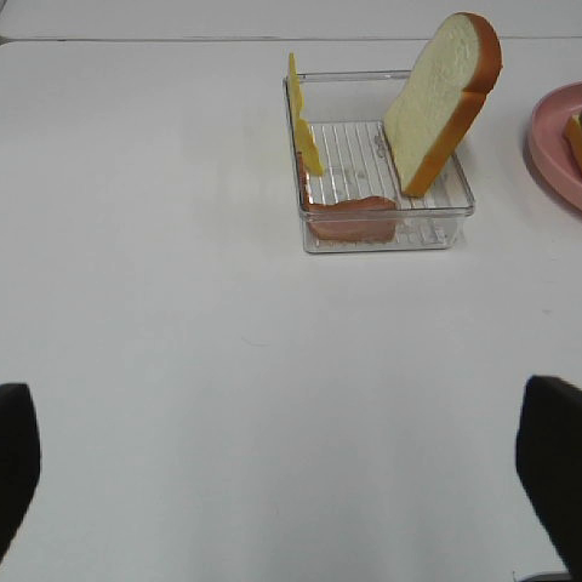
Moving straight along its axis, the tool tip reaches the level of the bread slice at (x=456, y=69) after 384 mm.
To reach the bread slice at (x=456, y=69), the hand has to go right.
